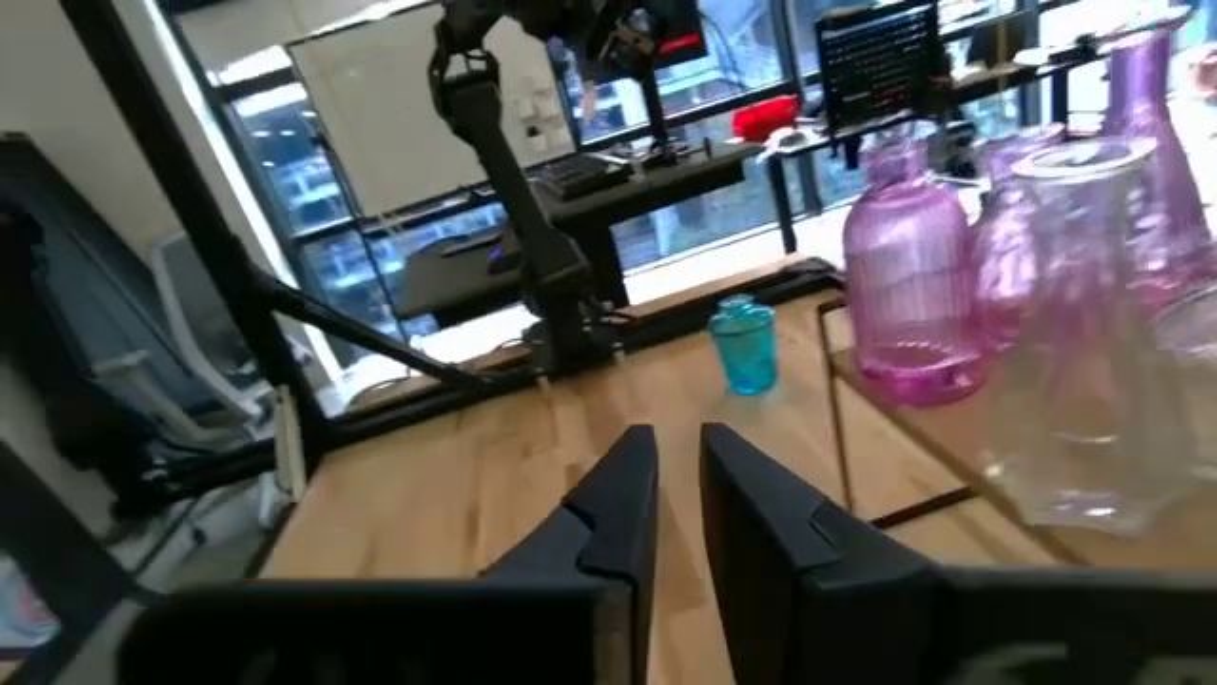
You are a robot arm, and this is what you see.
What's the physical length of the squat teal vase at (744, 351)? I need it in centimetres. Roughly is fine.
I make the squat teal vase at (744, 351) about 11 cm.
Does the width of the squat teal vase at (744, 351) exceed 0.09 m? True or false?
False
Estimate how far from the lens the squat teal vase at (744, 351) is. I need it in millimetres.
It's 641 mm away.
